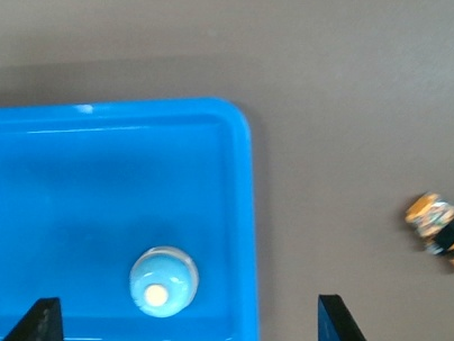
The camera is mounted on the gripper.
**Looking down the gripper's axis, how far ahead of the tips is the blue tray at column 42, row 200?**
About 26.9 centimeters

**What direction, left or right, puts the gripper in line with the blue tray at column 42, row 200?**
Left

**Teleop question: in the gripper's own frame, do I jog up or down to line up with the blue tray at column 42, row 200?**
Down

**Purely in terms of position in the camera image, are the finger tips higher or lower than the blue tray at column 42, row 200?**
Lower

